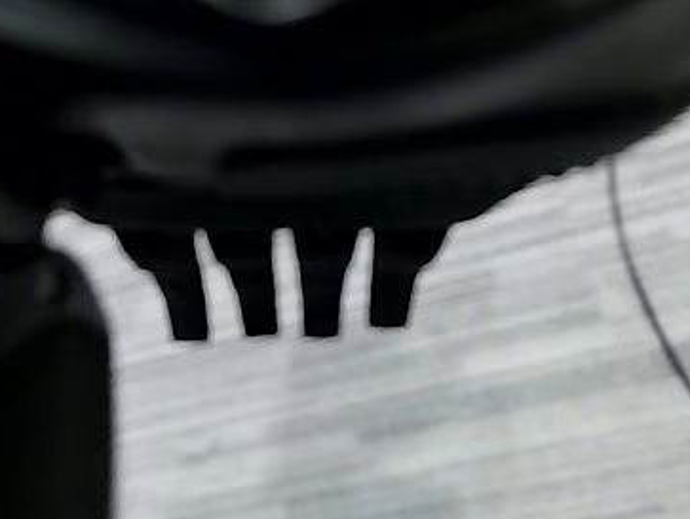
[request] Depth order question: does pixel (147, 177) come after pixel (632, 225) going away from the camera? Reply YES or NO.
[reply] NO
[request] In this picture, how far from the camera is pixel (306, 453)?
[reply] 0.610 m.
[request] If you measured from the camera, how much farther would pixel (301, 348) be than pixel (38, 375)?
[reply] Just about 0.556 m.
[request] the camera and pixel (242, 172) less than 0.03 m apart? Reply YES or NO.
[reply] NO
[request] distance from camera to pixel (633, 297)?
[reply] About 0.615 m from the camera.
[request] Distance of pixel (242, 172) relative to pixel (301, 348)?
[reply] They're about 0.598 m apart.
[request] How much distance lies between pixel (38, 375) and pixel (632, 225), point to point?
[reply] About 0.655 m, straight-line.
